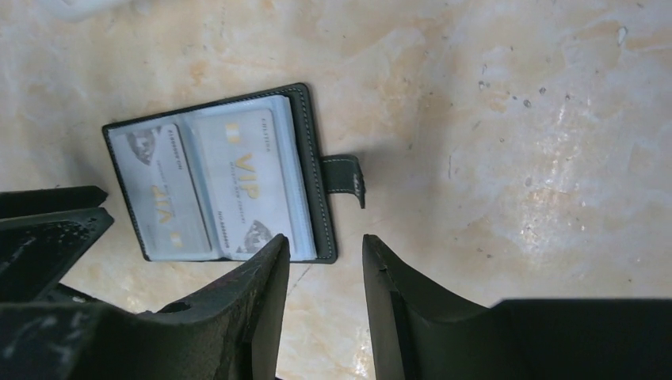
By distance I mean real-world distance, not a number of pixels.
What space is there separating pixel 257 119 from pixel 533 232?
0.499 feet

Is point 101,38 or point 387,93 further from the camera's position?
point 101,38

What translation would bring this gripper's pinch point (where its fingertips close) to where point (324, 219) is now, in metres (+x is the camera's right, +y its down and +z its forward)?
(-0.003, -0.005, 0.047)

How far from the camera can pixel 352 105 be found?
0.18 m

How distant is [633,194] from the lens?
14.6cm

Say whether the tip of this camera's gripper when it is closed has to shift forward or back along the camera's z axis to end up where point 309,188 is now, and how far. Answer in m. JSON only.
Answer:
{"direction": "forward", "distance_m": 0.044}

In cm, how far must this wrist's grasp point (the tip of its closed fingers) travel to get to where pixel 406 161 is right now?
6.1

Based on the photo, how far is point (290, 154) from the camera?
18.7cm

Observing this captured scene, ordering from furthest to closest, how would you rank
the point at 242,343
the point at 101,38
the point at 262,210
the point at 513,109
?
1. the point at 101,38
2. the point at 262,210
3. the point at 513,109
4. the point at 242,343

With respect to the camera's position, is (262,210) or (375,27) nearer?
(375,27)

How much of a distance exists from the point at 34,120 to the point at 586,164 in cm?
37.3

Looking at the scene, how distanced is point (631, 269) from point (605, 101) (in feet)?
0.26

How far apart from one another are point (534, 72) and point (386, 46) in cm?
6.7

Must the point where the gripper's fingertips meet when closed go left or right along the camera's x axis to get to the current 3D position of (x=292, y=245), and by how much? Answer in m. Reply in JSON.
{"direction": "left", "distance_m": 0.022}

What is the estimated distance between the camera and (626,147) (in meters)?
0.14

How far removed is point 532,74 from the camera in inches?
5.78

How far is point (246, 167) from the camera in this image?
0.20 m

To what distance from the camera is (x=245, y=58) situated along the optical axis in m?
0.19

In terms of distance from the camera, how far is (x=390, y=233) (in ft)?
0.62

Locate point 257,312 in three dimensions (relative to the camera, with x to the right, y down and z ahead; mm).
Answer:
(-19, 30, 84)

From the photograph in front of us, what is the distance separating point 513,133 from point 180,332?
157mm

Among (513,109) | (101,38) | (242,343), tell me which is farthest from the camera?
(101,38)

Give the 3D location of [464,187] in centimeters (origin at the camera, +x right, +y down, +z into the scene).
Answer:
(6.4, -0.2, 17.0)

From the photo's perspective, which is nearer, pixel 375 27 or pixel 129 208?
pixel 375 27

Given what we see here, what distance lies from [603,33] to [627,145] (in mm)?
47

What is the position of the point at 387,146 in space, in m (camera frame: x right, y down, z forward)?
(0.026, -0.023, 0.178)

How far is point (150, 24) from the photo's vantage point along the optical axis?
207 mm
